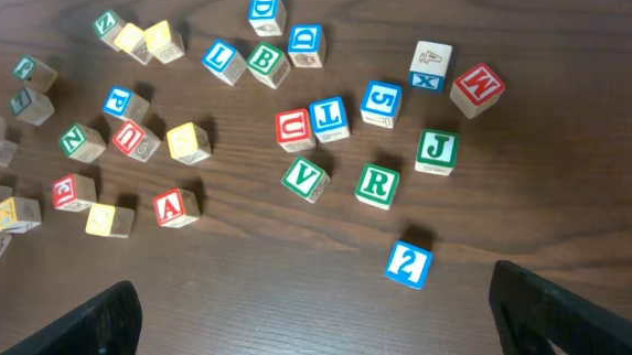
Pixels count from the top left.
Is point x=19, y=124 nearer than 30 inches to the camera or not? yes
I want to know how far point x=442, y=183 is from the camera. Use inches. 12.6 inches
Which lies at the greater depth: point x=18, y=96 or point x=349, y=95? point x=18, y=96
